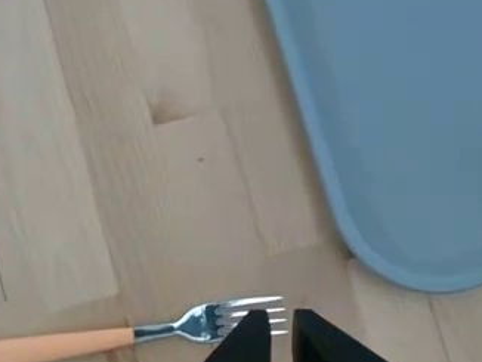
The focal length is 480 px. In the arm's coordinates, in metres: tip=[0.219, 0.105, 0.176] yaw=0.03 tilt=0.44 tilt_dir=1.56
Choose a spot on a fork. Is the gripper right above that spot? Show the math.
Fork: at (209, 321)
Going straight down, the gripper lands at: (252, 304)
Error right in the picture: about -0.026 m
Error up in the picture: about -0.010 m
Picture right, in the arm's axes = (cos(yaw), sin(yaw)) = (cos(0.03), sin(0.03)) = (1.000, 0.030)
Picture up, in the arm's axes = (-sin(yaw), cos(yaw)) = (-0.030, 1.000)
Move = error right * picture right + error up * picture up = -0.026 * (1.000, 0.030) + (-0.010) * (-0.030, 1.000) = (-0.026, -0.011) m
New position = tip + move = (0.219, 0.105) + (-0.026, -0.011) = (0.193, 0.094) m
Length of the move = sqrt((-0.026)^2 + (-0.011)^2) = 0.028 m
Lined up (within 0.02 m)? 0.028 >= 0.02, so no
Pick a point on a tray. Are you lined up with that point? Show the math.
Tray: at (472, 83)
Going straight down, the gripper lands at: (252, 304)
Error right in the picture: about 0.148 m
Error up in the picture: about 0.147 m
Picture right, in the arm's axes = (cos(yaw), sin(yaw)) = (cos(0.03), sin(0.03)) = (1.000, 0.030)
Picture up, in the arm's axes = (-sin(yaw), cos(yaw)) = (-0.030, 1.000)
Move = error right * picture right + error up * picture up = 0.148 * (1.000, 0.030) + 0.147 * (-0.030, 1.000) = (0.144, 0.151) m
New position = tip + move = (0.219, 0.105) + (0.144, 0.151) = (0.363, 0.256) m
Length of the move = sqrt(0.144^2 + 0.151^2) = 0.209 m
Lined up (within 0.02 m)? 0.209 >= 0.02, so no
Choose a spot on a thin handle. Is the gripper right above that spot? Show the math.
Thin handle: at (12, 353)
Going straight down, the gripper lands at: (252, 304)
Error right in the picture: about -0.141 m
Error up in the picture: about -0.029 m
Picture right, in the arm's axes = (cos(yaw), sin(yaw)) = (cos(0.03), sin(0.03)) = (1.000, 0.030)
Picture up, in the arm's axes = (-sin(yaw), cos(yaw)) = (-0.030, 1.000)
Move = error right * picture right + error up * picture up = -0.141 * (1.000, 0.030) + (-0.029) * (-0.030, 1.000) = (-0.140, -0.033) m
New position = tip + move = (0.219, 0.105) + (-0.140, -0.033) = (0.079, 0.072) m
Length of the move = sqrt((-0.140)^2 + (-0.033)^2) = 0.144 m
Lined up (within 0.02 m)? 0.144 >= 0.02, so no
